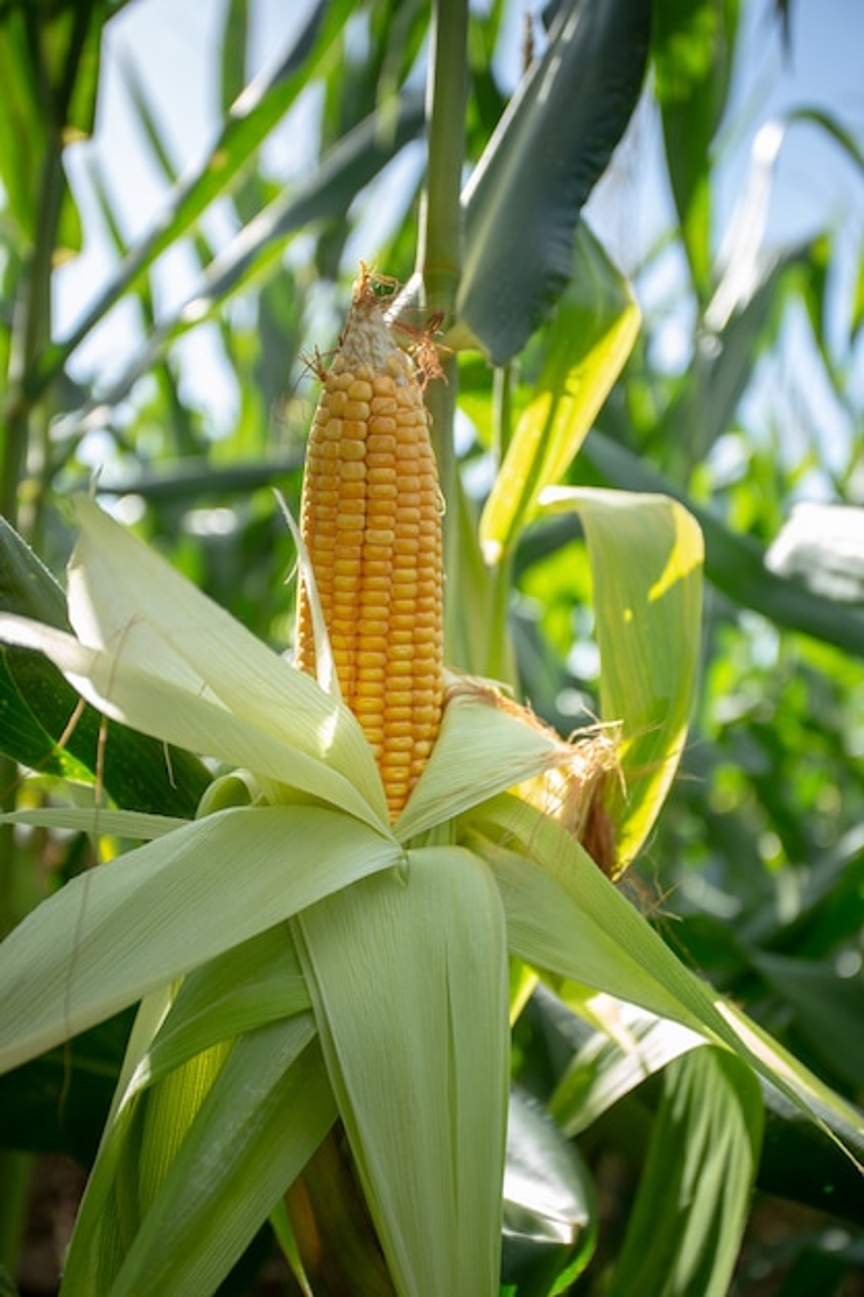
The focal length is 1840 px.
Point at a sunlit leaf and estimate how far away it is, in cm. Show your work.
Pixel: (641, 637)
Edges: (632, 856), (637, 496)
Span in the image = √((637 - 632)² + (856 - 496)²) = 360 px
Real span ≈ 13.9 cm
Depth = focal length × real span / span in the image = 1840 × 13.9 / 360 = 71.0 cm
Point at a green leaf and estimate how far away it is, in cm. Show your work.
Pixel: (421, 1059)
Edges: (409, 852), (446, 1295)
Span in the image = √((446 - 409)² + (1295 - 852)²) = 445 px
Real span ≈ 13.1 cm
Depth = focal length × real span / span in the image = 1840 × 13.1 / 445 = 54.2 cm
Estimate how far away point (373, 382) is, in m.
0.611
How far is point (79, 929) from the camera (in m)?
0.529
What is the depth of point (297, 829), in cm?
56.8
